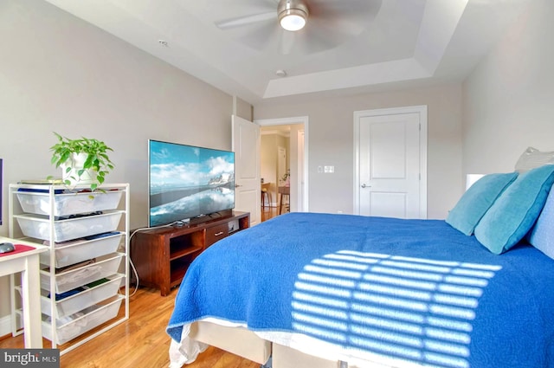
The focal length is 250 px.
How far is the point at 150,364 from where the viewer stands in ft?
4.59

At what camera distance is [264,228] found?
1632mm

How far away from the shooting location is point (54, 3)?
1.87 metres

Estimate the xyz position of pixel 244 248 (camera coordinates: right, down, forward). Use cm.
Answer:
(-16, 31, 123)

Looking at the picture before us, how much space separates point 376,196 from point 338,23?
2582 millimetres

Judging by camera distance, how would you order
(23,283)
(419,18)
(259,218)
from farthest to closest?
(259,218) → (419,18) → (23,283)

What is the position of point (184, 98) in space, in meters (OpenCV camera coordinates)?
(-1.12, -1.04, 3.10)

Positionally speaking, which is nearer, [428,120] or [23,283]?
[23,283]

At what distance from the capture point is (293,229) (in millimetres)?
1609

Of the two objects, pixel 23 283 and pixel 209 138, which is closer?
pixel 23 283

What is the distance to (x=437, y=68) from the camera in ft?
9.59

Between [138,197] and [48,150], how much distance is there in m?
0.83

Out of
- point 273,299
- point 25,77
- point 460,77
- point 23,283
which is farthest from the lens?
point 460,77

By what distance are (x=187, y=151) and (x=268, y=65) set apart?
65.3 inches

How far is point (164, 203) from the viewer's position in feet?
7.75

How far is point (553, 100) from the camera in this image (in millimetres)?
1553

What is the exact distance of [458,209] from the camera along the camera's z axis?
5.40ft

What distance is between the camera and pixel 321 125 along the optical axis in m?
4.12

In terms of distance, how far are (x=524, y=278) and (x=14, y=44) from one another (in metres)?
2.96

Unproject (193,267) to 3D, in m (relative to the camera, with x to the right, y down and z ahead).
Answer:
(-0.41, 0.41, 1.24)

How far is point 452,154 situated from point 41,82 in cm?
441

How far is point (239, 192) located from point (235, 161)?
1.71 feet

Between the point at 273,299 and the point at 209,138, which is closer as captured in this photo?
the point at 273,299
